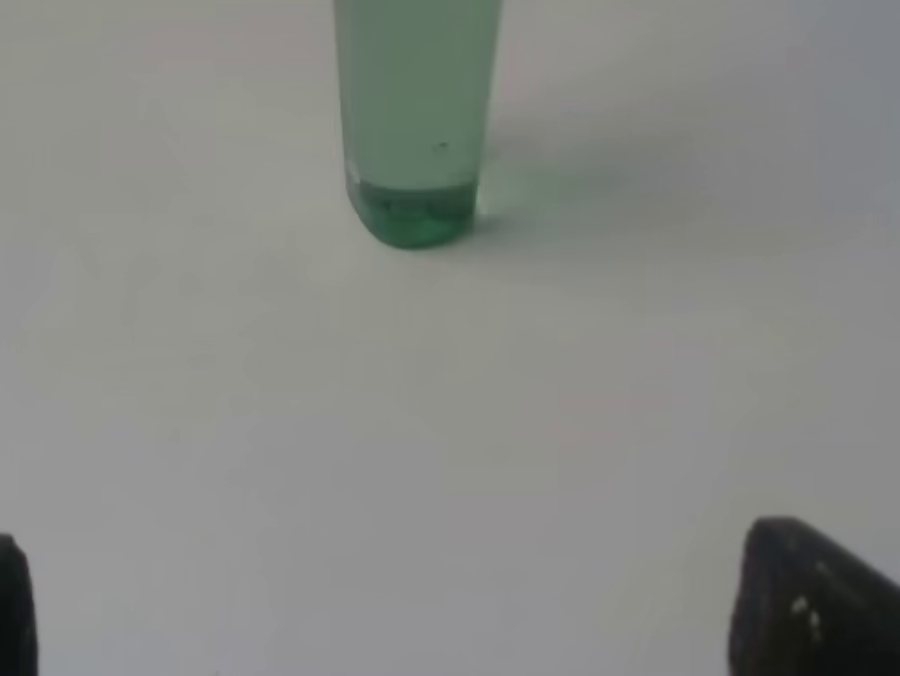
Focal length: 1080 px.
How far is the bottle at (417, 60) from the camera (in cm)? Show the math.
True size: about 6.3 cm
Edges: (337, 60), (494, 60)
Size in pixels = 494 - 337 = 157 px
Depth = focal length * true size / size in pixels = 1080 * 6.3 / 157 = 43.3 cm
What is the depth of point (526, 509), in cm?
42.1
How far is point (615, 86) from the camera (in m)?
0.573
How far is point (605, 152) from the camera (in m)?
0.543
